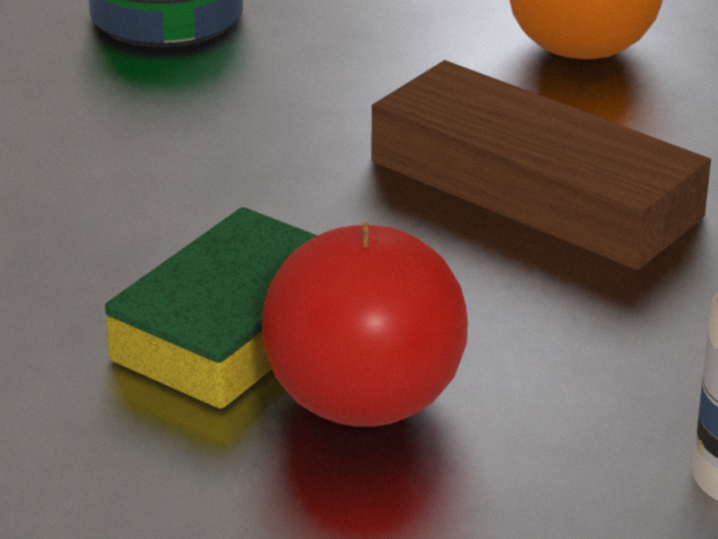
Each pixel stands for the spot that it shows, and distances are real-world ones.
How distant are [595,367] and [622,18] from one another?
0.259m

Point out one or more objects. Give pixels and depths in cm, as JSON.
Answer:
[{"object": "sponge", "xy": [205, 309], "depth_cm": 91.4}]

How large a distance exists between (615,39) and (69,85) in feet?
0.938

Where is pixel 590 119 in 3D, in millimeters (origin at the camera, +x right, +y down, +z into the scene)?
(111, -72, 1047)

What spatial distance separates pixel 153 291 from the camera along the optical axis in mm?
925

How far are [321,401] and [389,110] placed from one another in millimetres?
228

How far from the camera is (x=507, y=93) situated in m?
1.067

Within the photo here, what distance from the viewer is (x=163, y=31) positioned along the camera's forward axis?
1.164m

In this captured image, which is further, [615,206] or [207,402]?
[615,206]

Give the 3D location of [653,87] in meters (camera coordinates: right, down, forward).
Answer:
(0.154, -0.095, 1.139)

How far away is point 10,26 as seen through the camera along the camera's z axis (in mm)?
1193

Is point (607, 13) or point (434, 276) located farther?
point (607, 13)

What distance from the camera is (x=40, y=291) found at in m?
0.979

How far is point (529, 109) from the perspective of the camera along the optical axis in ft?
3.459

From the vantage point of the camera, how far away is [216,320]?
908 mm

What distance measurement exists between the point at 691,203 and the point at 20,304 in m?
0.313

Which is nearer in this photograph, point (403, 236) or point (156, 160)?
point (403, 236)

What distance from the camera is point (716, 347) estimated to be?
2.715ft
